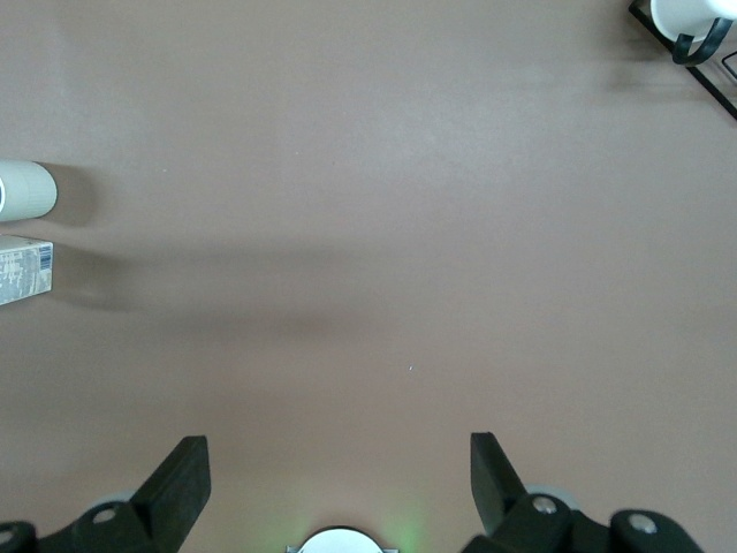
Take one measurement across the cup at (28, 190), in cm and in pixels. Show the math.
Actual span ≈ 7.3 cm
Edges: (28, 161), (28, 218)
Span in the image = 218 − 161 = 57 px
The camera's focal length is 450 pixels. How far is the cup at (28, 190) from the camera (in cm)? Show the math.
Distance from the camera = focal length × actual span / span in the image = 450 × 7.3 / 57 = 57.6 cm
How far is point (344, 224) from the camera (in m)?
0.618
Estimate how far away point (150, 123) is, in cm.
59.4
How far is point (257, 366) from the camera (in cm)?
66.9
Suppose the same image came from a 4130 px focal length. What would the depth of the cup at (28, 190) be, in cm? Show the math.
Distance from the camera = focal length × actual span / span in the image = 4130 × 7.3 / 57 = 528.9 cm
